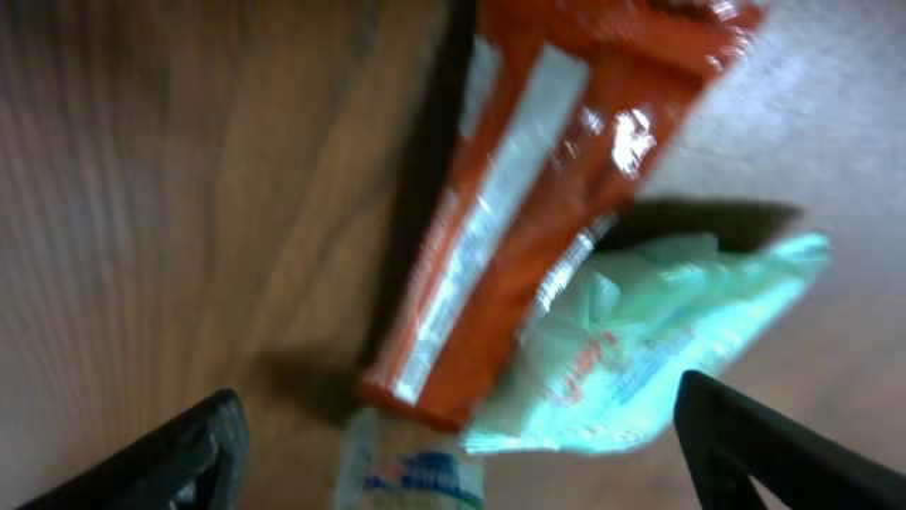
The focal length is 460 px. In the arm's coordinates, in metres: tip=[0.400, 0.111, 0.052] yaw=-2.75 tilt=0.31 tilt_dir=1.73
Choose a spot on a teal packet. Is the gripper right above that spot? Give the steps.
Teal packet: at (666, 305)
Where the gripper would land: (461, 269)
Offset right in the picture ≈ 0.057 m
Offset up in the picture ≈ -0.006 m
Picture right, in the arm's axes = (cos(yaw), sin(yaw)) = (cos(-2.75), sin(-2.75)) = (-0.924, -0.382)
Picture up, in the arm's axes = (-sin(yaw), cos(yaw)) = (0.382, -0.924)
Move = offset right × picture right + offset up × picture up = 0.057 × (-0.924, -0.382) + (-0.006) × (0.382, -0.924) = (-0.055, -0.016) m
Target = tip + move = (0.400, 0.111) + (-0.055, -0.016) = (0.345, 0.095) m
Distance to move = √((-0.055)² + (-0.016)²) = 0.057 m
Lined up (within 0.02 m)? 0.057 ≥ 0.02, so no
